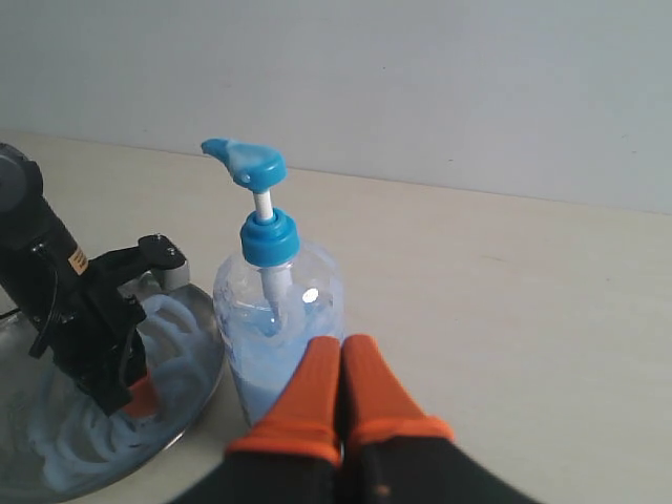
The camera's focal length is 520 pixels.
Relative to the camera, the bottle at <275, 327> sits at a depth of 32.3 cm.
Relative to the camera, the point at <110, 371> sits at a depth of 40.1 cm.
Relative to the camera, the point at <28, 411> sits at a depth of 47.8 cm.
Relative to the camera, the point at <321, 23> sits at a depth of 63.7 cm.
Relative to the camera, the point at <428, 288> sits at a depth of 56.5 cm.
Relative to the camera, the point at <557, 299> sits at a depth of 53.6 cm.
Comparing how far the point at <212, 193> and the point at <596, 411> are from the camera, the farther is the point at <212, 193>.
